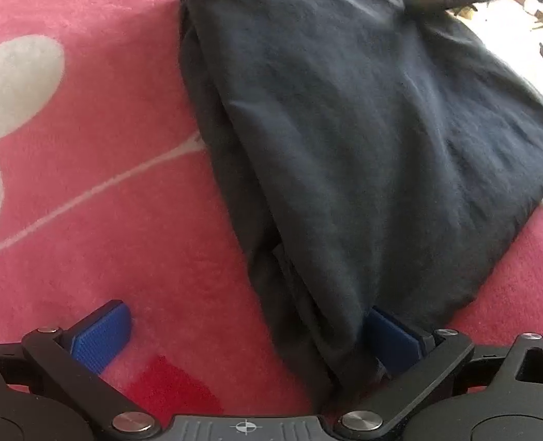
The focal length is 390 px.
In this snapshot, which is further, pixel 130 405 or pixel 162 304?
pixel 162 304

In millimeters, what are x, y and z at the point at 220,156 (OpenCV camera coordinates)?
(-23, -29, 170)

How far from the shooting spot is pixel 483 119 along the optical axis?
0.217 meters

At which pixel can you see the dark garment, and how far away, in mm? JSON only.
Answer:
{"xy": [349, 127], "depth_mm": 171}

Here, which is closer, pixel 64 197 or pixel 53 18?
pixel 64 197

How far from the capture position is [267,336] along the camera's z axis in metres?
0.145

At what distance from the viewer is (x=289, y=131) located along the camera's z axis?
16.2 cm

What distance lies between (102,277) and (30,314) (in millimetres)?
35

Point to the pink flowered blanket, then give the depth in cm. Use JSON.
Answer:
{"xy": [39, 188], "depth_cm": 15.8}

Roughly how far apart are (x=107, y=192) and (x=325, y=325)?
0.364ft

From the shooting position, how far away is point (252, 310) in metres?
0.149

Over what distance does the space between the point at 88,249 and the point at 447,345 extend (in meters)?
0.139

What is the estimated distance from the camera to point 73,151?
171 mm

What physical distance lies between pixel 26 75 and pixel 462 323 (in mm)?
279

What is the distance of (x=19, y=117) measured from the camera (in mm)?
175

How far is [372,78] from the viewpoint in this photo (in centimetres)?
19.1

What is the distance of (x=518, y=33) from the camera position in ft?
5.455

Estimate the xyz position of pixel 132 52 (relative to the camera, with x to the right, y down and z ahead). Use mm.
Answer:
(-85, -104, 211)

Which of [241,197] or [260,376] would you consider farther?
[241,197]
